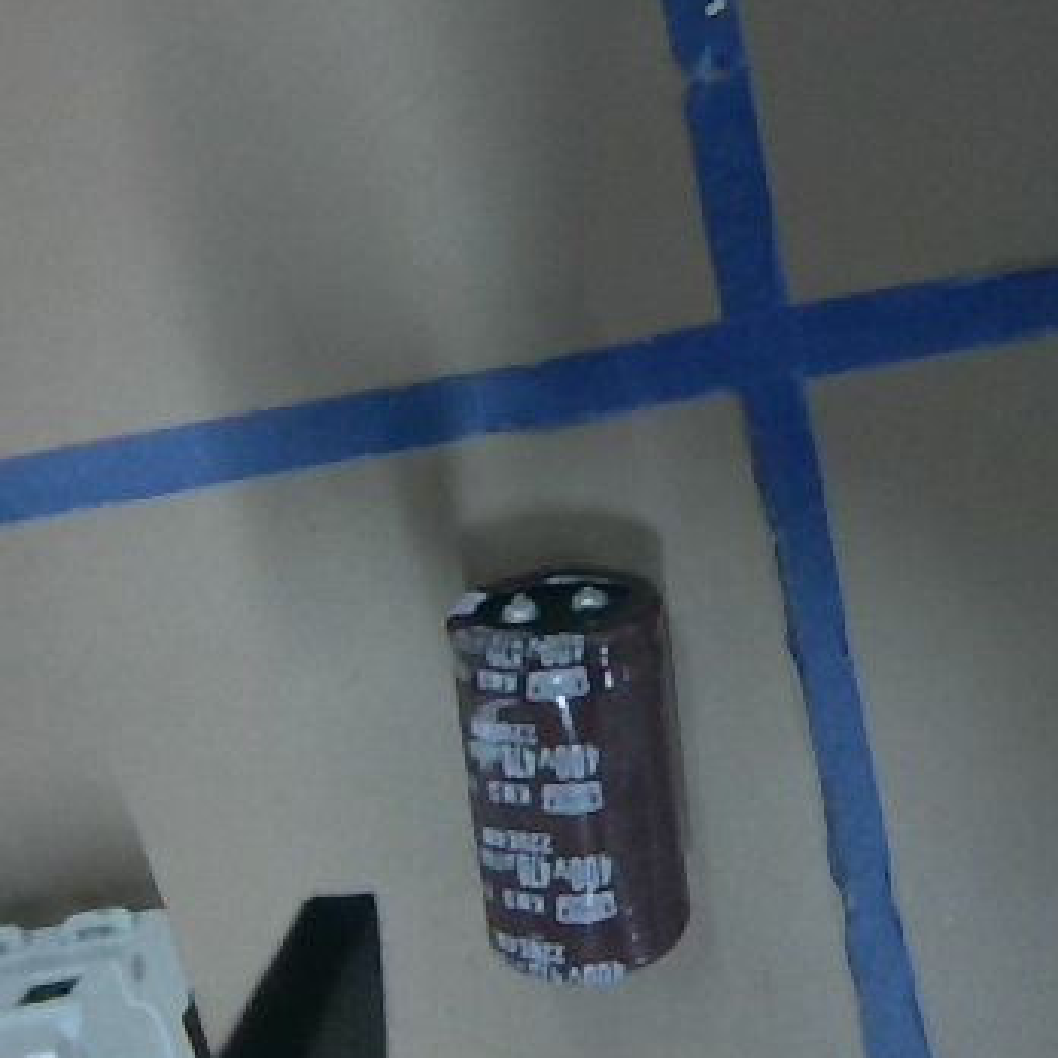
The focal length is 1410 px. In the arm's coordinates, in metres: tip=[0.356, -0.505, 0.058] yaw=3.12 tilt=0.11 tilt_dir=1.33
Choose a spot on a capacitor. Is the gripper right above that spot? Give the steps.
Capacitor: at (570, 770)
Spot straight below the gripper: (779, 713)
Offset right in the picture ≈ -0.029 m
Offset up in the picture ≈ 0.004 m
Picture right, in the arm's axes = (cos(yaw), sin(yaw)) = (cos(3.12), sin(3.12)) = (-1.000, 0.022)
Picture up, in the arm's axes = (-sin(yaw), cos(yaw)) = (-0.022, -1.000)
Move = offset right × picture right + offset up × picture up = -0.029 × (-1.000, 0.022) + 0.004 × (-0.022, -1.000) = (0.029, -0.005) m
Goal = tip + move = (0.356, -0.505) + (0.029, -0.005) = (0.385, -0.510) m
Length of the move = √(0.029² + (-0.005)²) = 0.029 m
Lined up (within 0.02 m)? 0.029 ≥ 0.02, so no
